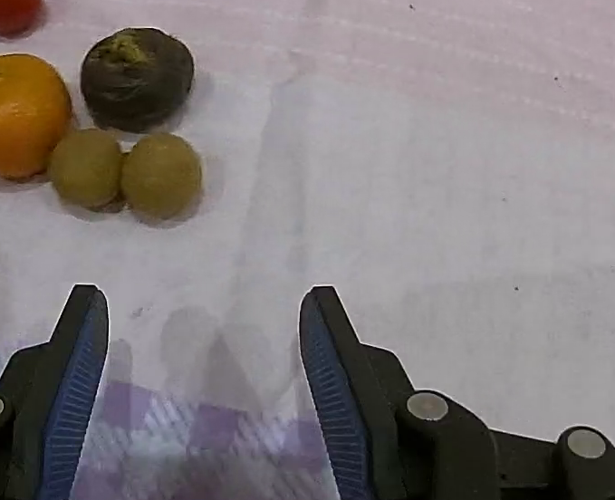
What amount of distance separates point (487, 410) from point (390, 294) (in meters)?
0.046

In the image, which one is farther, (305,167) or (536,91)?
(536,91)

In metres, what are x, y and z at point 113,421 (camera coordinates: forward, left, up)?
(0.141, 0.050, -0.048)

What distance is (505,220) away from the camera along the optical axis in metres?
0.180

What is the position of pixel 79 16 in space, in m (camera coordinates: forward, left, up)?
(0.201, 0.092, 0.095)

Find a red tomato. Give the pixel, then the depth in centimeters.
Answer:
(9, 1), 17.9 centimeters

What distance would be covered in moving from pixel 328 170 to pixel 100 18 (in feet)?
0.375

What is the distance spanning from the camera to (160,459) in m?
0.139

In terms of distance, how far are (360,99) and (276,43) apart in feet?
0.130

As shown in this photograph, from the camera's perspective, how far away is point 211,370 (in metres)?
0.150

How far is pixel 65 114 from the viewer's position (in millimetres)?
161

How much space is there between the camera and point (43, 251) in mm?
159

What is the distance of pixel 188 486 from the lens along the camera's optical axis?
13.7 centimetres

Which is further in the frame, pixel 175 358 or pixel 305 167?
pixel 305 167

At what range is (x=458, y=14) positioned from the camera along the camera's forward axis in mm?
219

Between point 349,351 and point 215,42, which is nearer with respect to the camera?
point 349,351

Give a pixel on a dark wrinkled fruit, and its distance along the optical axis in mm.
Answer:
[136, 80], 164 mm

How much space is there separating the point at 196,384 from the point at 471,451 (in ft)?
0.295

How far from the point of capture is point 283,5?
0.211 metres
